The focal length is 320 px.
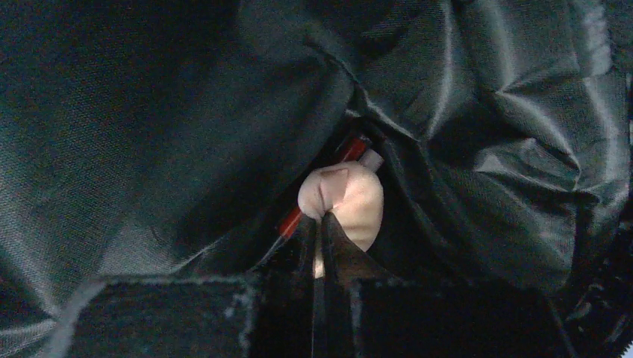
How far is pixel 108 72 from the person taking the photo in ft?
0.300

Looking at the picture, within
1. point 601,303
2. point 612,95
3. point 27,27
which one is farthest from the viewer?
point 601,303

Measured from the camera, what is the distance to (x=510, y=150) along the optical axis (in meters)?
0.136

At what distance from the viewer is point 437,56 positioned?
12.3 cm

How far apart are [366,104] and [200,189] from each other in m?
0.072

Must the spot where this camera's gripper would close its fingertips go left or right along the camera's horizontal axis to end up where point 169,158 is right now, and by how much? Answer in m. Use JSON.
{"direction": "left", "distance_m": 0.049}

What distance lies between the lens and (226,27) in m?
0.102

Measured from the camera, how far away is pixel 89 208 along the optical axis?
0.100 metres

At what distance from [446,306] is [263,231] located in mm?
128

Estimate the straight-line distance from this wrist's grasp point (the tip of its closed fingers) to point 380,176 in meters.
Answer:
0.044

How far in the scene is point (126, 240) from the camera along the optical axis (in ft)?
0.355

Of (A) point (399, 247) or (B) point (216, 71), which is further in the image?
(A) point (399, 247)

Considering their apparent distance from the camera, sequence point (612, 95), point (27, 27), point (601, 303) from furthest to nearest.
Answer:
point (601, 303), point (612, 95), point (27, 27)

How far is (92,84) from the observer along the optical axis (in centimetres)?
9.1

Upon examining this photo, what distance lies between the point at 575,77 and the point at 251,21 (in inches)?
4.23

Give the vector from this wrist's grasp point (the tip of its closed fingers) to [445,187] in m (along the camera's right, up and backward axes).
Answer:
(0.063, 0.014, -0.010)

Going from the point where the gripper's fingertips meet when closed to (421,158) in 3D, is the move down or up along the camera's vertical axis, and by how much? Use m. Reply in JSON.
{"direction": "up", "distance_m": 0.028}

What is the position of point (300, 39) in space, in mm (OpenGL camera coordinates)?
(-6, 48, -109)

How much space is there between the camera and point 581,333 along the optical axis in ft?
0.442

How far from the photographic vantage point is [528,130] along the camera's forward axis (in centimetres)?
12.3

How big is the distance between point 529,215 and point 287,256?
0.115 meters

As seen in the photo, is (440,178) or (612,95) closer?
(612,95)

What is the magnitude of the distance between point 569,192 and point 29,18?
19.2 centimetres

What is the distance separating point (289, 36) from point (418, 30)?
47mm

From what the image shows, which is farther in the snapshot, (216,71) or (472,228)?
(472,228)

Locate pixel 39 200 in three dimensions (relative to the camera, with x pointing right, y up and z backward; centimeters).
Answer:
(-8.3, -0.6, -9.4)

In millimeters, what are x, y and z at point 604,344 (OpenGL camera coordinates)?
(116, -67, -129)
